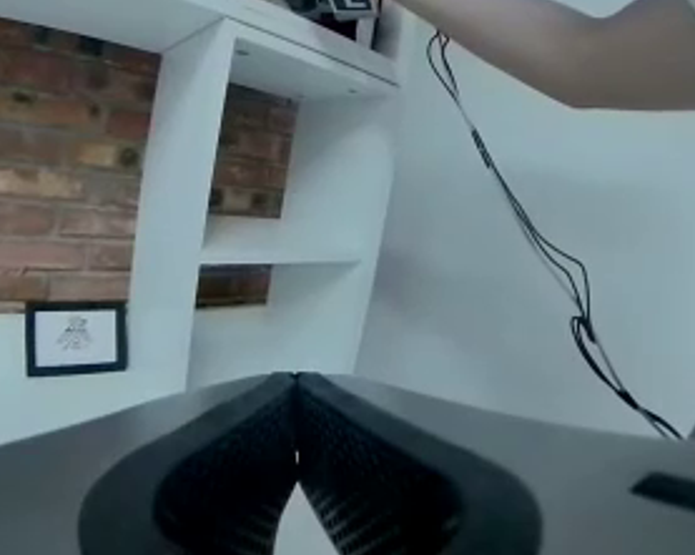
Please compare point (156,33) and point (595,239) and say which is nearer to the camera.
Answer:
point (156,33)
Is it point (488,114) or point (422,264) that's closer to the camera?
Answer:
point (488,114)
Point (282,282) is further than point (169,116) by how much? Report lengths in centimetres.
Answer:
~29.5 cm
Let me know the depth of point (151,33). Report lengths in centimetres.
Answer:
~37.3 cm
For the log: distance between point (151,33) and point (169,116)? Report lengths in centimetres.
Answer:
~11.4 cm
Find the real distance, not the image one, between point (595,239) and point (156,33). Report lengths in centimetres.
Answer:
~81.2 cm
